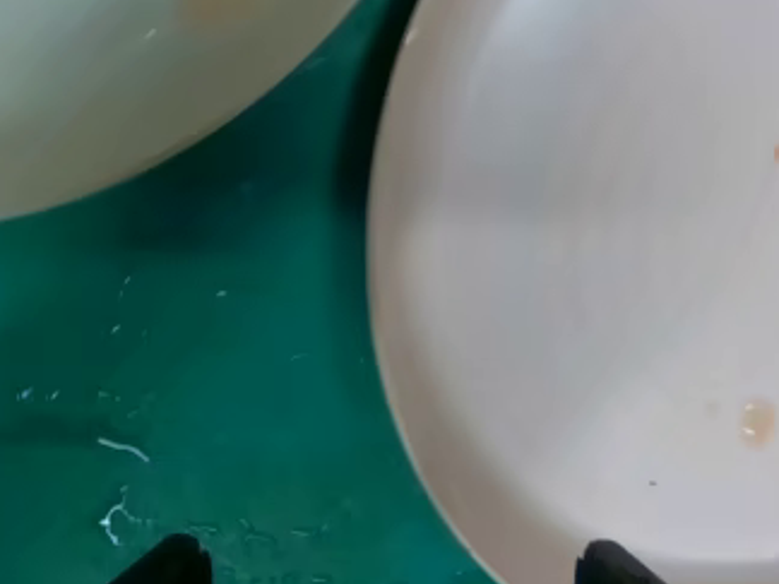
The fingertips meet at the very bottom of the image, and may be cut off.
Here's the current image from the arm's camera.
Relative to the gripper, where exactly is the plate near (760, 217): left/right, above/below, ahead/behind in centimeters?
7.6 right, 1.7 up, 8.1 forward
